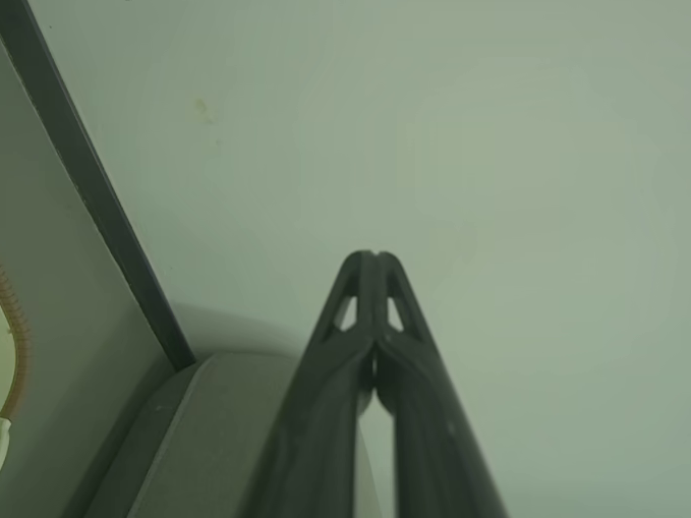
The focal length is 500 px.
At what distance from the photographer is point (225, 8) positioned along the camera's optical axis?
489 millimetres

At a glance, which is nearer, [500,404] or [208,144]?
[208,144]

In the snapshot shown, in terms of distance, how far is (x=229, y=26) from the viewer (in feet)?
1.636

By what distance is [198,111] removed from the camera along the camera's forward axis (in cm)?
55.7

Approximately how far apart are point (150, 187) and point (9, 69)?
0.193 m

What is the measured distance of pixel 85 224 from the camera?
0.644 metres

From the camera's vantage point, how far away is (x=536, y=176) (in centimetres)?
55.7

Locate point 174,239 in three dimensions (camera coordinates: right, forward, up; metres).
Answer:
(-0.228, 0.669, 0.027)

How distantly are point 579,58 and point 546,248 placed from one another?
23.2 cm

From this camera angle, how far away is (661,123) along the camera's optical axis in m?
0.500

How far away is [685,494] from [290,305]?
0.757 metres

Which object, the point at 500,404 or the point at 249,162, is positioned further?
the point at 500,404

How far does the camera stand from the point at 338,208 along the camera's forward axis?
61.2 centimetres

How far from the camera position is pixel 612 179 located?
1.785 feet

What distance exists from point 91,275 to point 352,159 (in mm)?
372

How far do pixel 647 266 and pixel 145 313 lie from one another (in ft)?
2.308

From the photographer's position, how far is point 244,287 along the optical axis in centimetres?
70.5

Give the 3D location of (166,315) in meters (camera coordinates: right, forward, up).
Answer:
(-0.270, 0.757, -0.086)

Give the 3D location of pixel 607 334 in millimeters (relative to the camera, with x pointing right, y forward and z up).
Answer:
(367, 667, -105)

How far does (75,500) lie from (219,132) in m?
0.511
